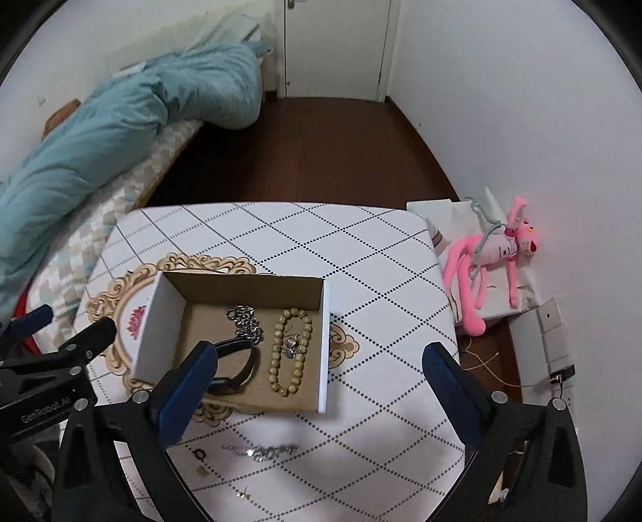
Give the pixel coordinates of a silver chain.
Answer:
(247,325)

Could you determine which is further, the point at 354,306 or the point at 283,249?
the point at 283,249

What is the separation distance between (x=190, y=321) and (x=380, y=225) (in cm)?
29.9

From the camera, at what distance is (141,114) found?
37.5 cm

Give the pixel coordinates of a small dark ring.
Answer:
[200, 454]

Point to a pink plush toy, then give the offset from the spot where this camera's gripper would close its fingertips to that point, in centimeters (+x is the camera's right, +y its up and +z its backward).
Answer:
(494, 249), offset (50.9, 10.7, -46.1)

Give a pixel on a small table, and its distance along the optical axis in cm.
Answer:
(361, 257), 33.4 cm

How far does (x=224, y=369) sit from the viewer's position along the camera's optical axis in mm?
246

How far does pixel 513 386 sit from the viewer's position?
571 mm

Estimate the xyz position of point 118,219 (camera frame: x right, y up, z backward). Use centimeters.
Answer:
(-41.9, 11.2, -38.3)

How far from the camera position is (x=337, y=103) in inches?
66.38

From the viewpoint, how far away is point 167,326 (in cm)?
23.7

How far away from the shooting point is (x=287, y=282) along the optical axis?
0.776 ft

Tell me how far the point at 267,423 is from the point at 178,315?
16.1cm

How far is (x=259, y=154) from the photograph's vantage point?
1.217m

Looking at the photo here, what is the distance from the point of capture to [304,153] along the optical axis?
122.3 cm

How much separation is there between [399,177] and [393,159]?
17.3 centimetres

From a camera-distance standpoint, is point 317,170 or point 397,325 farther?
point 317,170

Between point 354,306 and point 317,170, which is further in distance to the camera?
point 317,170

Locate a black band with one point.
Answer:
(237, 370)

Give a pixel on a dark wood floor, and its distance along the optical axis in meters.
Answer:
(321, 153), 1.234 meters

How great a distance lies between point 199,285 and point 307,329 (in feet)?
0.423

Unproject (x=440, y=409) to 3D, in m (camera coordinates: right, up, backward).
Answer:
(0.139, -0.155, -0.228)
